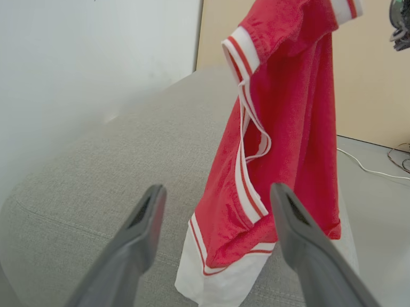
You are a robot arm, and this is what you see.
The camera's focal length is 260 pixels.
Input: Seen from the camera, which is farther off, the seat at (x=96, y=181) or the clothing at (x=293, y=128)?
Output: The seat.
Input: If I drew a straight line from the seat at (x=96, y=181) to the clothing at (x=293, y=128), how long would it be?
Output: Roughly 30.8 centimeters.
Input: Give me the depth of point (x=268, y=156).
Output: Roughly 23.8 centimeters.
Input: Give me the depth of point (x=302, y=55).
Output: Roughly 20.5 centimeters.
Input: What's the depth of point (x=72, y=225) in this frame?
Output: Roughly 35.3 centimeters.
Input: What distance separates point (x=249, y=93) from point (x=302, y=55)?
Output: Roughly 5.1 centimeters.
